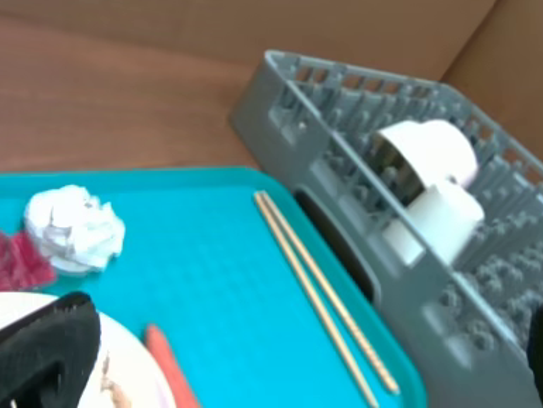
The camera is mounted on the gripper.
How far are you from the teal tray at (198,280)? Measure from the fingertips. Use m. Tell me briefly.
Around 0.311 m to the teal tray.

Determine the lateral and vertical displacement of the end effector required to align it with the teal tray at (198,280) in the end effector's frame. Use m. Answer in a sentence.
Move the gripper 0.097 m to the left and 0.190 m down.

